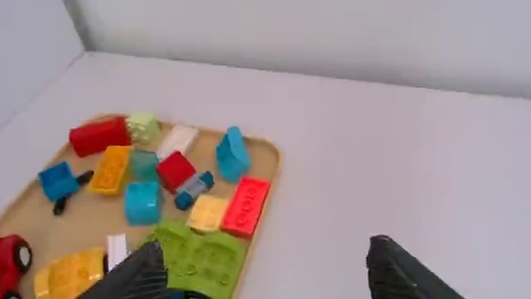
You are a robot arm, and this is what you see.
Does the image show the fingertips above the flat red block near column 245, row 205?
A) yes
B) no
B) no
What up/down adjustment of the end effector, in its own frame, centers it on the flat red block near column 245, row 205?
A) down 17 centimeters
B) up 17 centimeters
A) down 17 centimeters
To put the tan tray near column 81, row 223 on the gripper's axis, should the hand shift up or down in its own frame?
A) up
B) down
B) down
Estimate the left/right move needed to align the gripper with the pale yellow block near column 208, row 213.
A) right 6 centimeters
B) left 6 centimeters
B) left 6 centimeters
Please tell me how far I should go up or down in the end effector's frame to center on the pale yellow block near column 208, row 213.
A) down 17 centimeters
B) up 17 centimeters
A) down 17 centimeters
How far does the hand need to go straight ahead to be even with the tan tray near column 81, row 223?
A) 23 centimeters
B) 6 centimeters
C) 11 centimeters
A) 23 centimeters
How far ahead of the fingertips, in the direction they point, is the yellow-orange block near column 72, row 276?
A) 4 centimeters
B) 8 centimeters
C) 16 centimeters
C) 16 centimeters
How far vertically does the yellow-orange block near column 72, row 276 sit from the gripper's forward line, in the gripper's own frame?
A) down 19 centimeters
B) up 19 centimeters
A) down 19 centimeters
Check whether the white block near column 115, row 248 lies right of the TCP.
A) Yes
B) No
B) No
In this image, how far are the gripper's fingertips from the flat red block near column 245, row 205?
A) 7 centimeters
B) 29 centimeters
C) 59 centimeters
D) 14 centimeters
B) 29 centimeters
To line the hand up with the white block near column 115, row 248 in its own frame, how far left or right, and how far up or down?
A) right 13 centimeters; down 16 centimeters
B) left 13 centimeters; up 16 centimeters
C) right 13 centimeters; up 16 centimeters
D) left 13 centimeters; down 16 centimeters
D) left 13 centimeters; down 16 centimeters
